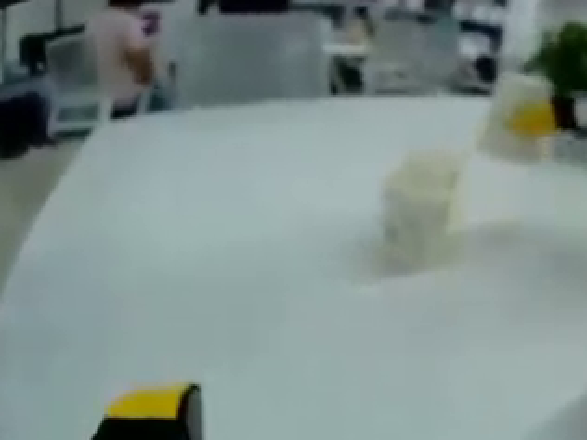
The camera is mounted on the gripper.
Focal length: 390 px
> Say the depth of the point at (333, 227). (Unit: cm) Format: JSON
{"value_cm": 46.8}
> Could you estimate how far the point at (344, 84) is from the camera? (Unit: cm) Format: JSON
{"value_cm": 283.3}
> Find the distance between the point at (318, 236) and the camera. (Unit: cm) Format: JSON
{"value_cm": 45.0}
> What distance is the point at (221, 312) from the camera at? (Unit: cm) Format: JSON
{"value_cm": 34.5}
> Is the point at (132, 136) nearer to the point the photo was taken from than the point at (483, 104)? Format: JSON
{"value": true}
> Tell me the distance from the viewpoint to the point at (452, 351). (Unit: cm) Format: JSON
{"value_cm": 28.3}
